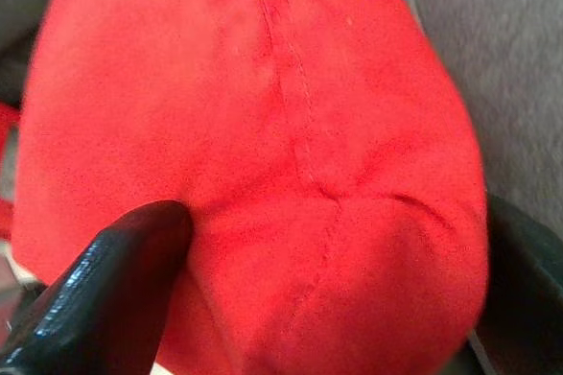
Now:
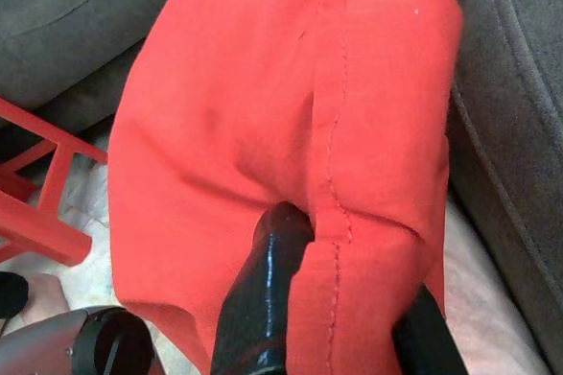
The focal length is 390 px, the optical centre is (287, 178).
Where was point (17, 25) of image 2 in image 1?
out of view
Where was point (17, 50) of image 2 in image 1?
out of view
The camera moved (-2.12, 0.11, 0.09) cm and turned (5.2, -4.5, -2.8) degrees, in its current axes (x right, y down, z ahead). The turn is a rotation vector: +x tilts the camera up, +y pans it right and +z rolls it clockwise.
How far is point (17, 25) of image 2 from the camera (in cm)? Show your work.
Match in image 1: out of view, so can't triangulate
Depth by eye ≈ 79.9 cm
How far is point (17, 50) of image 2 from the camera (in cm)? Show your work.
Match in image 1: out of view, so can't triangulate
Depth by eye ≈ 82.8 cm
